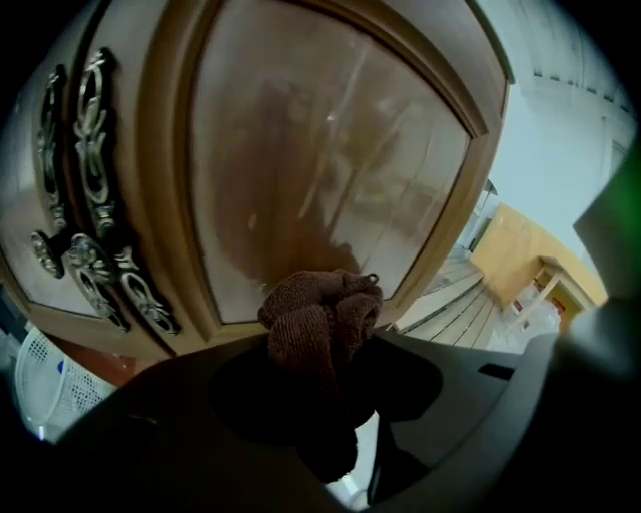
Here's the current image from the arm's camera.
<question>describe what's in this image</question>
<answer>A gripper holds a bunched brown cloth up against a wooden door with a glossy panel, with ornate metal handles to the left and a white perforated basket at lower left.</answer>
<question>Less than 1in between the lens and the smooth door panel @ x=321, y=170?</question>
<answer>no</answer>
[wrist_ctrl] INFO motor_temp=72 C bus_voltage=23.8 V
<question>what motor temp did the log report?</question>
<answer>72 C</answer>
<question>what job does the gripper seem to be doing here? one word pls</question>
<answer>Wiping</answer>
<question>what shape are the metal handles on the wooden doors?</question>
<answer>They're ornate and elongated, with curling scroll-like loops.</answer>
